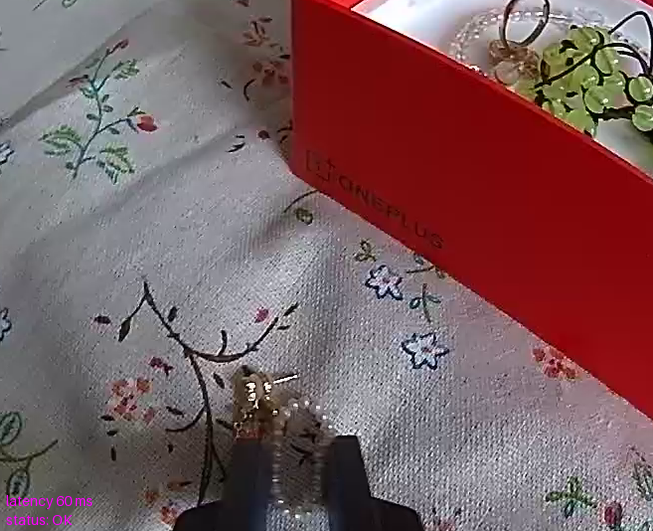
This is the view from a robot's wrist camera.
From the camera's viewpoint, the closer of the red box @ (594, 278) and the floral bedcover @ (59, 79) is the red box.
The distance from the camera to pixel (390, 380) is 12.7 centimeters.
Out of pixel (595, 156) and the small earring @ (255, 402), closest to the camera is pixel (595, 156).
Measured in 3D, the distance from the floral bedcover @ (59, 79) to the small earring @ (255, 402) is 11.8 centimeters.
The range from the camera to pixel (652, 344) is 11.1 centimeters.
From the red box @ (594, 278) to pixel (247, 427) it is 7.6 centimeters.
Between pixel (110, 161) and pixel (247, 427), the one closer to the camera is pixel (247, 427).
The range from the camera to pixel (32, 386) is 12.2 centimeters.
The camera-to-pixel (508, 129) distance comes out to 10.4 centimeters.
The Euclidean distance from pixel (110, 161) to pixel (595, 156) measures 11.8 centimeters.
